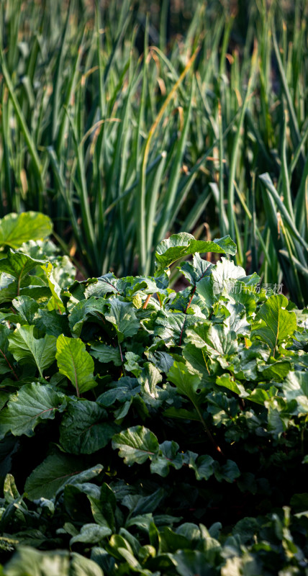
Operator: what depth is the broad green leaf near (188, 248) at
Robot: 1.63 meters.
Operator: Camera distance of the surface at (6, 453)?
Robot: 1.56 meters.
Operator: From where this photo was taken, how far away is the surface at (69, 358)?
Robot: 1.50 meters.
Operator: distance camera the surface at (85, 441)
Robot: 1.46 meters.
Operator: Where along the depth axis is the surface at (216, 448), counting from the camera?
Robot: 1.45 meters.
